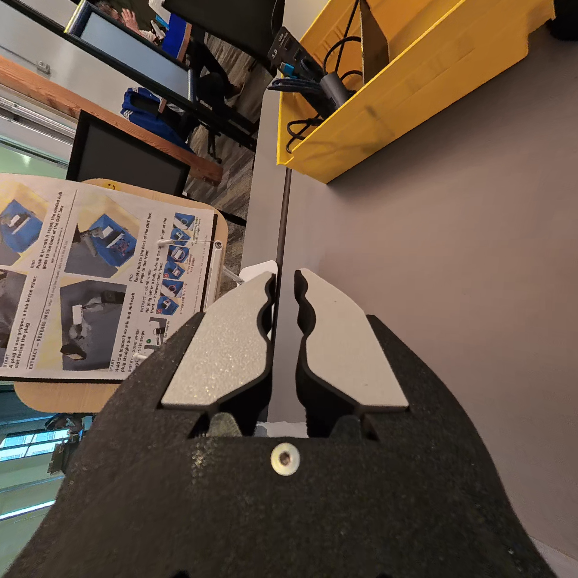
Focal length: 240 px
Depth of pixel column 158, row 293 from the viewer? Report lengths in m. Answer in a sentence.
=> From the lens, pixel column 158, row 293 is about 0.379 m away.
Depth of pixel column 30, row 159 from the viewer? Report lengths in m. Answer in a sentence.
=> From the lens, pixel column 30, row 159 is about 3.070 m away.
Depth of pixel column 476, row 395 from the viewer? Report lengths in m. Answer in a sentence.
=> From the lens, pixel column 476, row 395 is about 0.224 m away.
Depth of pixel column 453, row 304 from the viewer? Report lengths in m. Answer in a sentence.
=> From the lens, pixel column 453, row 304 is about 0.251 m away.
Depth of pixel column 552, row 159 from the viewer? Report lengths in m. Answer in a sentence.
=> From the lens, pixel column 552, row 159 is about 0.214 m away.
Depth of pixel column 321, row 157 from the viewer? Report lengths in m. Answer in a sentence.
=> From the lens, pixel column 321, row 157 is about 0.367 m away.
